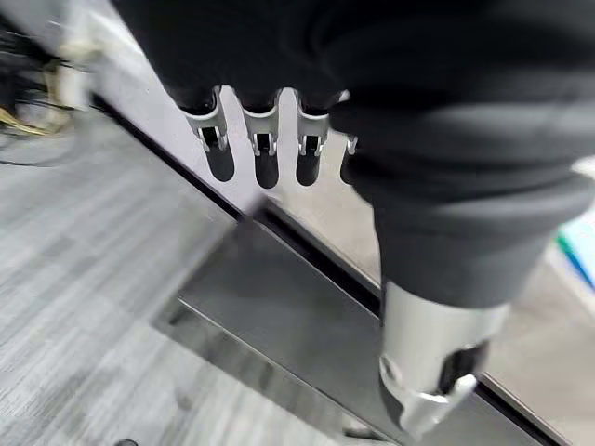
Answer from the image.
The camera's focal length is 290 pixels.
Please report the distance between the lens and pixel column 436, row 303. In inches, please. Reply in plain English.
The depth is 3.2 inches.
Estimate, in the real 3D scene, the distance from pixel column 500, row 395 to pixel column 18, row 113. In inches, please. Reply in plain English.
I'd say 48.1 inches.
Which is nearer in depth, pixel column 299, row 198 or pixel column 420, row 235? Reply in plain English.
Pixel column 420, row 235 is the nearer one.
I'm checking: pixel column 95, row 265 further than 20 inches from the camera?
Yes
